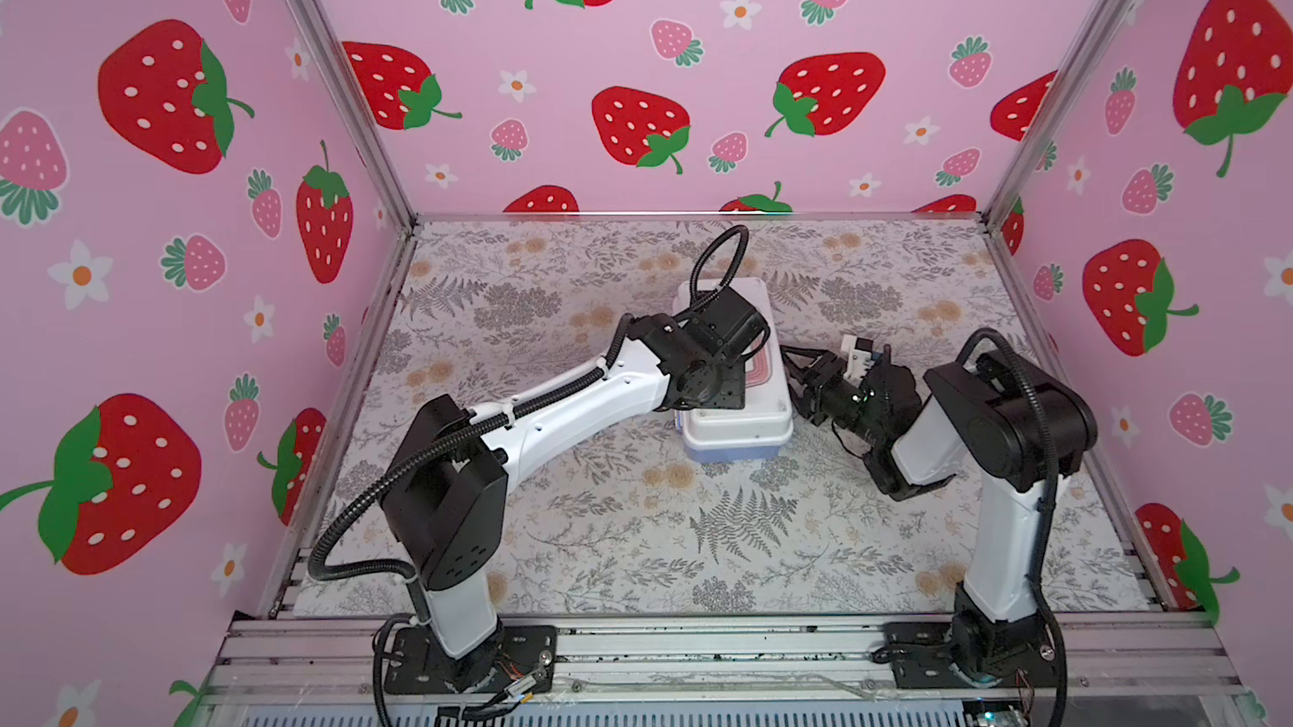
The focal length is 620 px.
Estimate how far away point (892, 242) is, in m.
1.208
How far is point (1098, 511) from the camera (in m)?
0.873
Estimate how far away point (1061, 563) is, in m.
0.832
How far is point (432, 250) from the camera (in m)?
1.191
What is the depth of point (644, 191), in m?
1.229
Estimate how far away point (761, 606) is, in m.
0.798
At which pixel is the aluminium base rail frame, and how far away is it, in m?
(813, 651), 0.772 m
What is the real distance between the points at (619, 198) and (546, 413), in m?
0.794
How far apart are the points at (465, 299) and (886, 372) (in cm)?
72.6
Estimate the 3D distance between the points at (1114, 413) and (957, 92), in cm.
57.0
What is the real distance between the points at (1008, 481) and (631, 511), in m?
0.501
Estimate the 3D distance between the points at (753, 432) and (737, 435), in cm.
2.3
